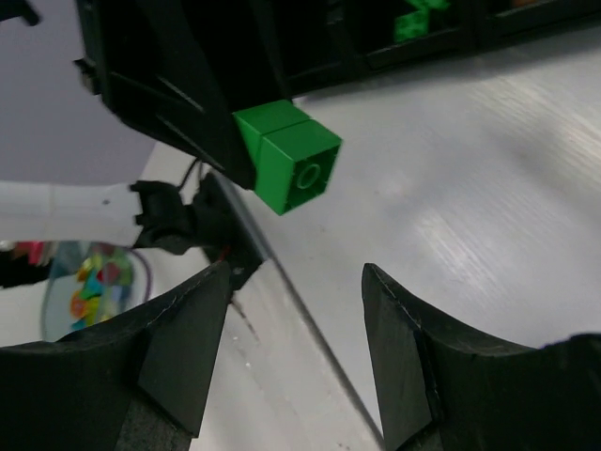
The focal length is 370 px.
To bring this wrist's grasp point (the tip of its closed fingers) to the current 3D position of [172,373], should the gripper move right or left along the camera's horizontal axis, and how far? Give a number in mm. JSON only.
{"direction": "left", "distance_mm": 27}

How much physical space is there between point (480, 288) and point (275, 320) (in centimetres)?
26.6

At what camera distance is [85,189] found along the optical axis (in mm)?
424

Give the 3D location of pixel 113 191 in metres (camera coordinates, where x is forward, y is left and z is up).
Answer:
(0.439, 0.233, 0.039)

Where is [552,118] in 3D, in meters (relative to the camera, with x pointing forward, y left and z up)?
(0.291, -0.196, 0.084)

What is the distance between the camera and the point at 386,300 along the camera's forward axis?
101 mm

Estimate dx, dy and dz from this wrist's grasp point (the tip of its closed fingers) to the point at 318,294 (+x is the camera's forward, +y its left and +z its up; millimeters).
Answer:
(296, -19, -67)

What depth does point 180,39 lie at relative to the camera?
14.3 cm

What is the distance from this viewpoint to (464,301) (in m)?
0.329

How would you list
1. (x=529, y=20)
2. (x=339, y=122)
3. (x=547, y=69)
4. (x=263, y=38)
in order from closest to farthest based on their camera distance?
(x=263, y=38)
(x=529, y=20)
(x=547, y=69)
(x=339, y=122)

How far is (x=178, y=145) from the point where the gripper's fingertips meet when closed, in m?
0.083

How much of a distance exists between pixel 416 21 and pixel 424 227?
199 mm

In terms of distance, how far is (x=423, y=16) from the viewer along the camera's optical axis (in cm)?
34.8

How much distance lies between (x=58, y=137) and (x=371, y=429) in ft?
2.240

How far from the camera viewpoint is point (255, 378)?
51.7cm

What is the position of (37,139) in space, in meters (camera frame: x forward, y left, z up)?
(0.632, 0.470, 0.146)

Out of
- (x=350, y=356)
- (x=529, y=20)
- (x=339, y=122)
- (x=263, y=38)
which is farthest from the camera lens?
(x=339, y=122)

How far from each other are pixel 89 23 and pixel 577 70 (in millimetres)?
329

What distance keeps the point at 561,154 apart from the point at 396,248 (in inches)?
6.40

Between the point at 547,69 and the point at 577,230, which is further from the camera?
the point at 547,69

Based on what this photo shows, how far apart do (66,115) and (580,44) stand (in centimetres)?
71.8

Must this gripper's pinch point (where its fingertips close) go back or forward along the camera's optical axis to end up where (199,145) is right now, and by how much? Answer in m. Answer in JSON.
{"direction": "forward", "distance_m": 0.023}

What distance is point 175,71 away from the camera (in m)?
0.157

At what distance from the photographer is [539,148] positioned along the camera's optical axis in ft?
0.970

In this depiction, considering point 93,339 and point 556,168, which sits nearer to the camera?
point 93,339

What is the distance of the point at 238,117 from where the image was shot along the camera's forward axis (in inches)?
6.20

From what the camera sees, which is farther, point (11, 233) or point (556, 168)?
point (11, 233)
